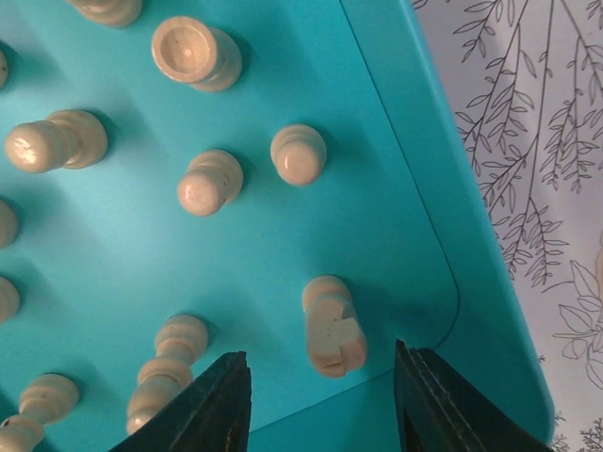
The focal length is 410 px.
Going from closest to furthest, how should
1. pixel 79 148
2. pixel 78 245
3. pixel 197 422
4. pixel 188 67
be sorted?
pixel 197 422
pixel 188 67
pixel 79 148
pixel 78 245

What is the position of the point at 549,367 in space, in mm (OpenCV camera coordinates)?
(96, 55, 149)

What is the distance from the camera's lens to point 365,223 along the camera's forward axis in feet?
0.42

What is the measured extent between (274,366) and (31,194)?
3.69 inches

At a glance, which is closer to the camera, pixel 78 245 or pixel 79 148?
pixel 79 148

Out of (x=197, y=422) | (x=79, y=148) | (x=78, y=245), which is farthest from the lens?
(x=78, y=245)

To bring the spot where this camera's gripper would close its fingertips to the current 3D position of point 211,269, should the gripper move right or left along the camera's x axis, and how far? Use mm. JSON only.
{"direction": "left", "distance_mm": 36}

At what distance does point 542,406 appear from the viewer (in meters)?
0.08

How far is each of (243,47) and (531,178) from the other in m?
0.10

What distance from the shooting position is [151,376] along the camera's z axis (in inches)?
4.35

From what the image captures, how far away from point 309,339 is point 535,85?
101 millimetres

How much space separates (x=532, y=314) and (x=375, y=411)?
67 mm

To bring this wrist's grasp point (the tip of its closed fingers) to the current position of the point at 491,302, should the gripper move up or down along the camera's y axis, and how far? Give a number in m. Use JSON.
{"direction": "up", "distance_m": 0.017}

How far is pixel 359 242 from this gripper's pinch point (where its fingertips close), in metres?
0.05

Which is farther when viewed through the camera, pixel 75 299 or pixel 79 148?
pixel 75 299

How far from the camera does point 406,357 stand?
86 millimetres

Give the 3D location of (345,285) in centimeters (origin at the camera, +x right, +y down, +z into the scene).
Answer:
(1.5, 2.0, 13.3)

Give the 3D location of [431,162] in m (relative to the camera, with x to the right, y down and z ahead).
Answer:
(0.029, -0.014, 0.087)

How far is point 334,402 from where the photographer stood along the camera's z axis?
14.3 cm

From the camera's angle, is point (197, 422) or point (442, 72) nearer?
point (197, 422)

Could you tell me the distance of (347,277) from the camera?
13.3 cm

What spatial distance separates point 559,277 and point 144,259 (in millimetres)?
141

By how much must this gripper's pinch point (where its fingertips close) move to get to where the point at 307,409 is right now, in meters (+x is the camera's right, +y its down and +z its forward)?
(-0.005, 0.032, 0.053)

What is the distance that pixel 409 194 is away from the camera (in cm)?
12.5

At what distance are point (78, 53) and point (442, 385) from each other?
12.1cm

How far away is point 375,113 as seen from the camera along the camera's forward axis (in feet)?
0.39

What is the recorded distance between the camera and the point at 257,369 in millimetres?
143
